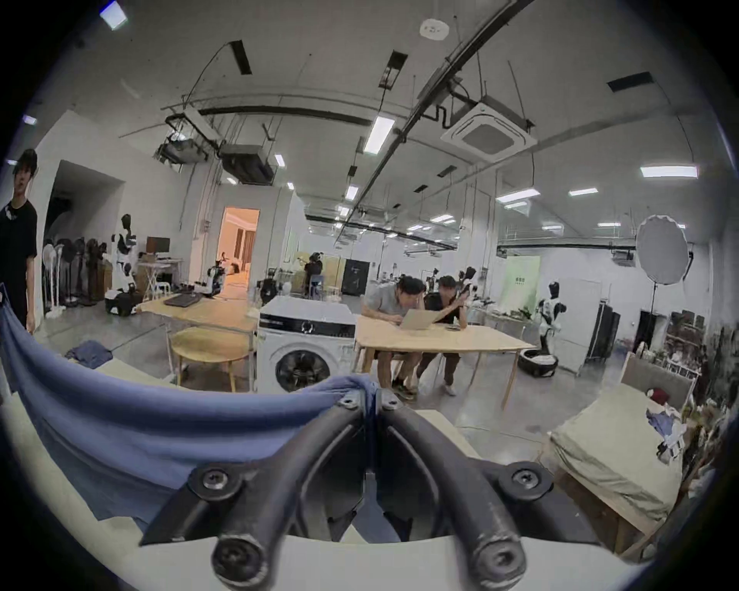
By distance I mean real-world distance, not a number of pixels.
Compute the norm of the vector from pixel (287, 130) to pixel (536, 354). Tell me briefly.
The 3D distance between pixel (287, 130) and pixel (536, 354) comes to 8.4 meters.
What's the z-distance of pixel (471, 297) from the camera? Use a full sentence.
From the viewpoint of this photo, pixel (471, 297) is 3.9 meters away.
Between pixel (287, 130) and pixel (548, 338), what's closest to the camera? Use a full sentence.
Between pixel (287, 130) and pixel (548, 338), the one closer to the camera is pixel (548, 338).
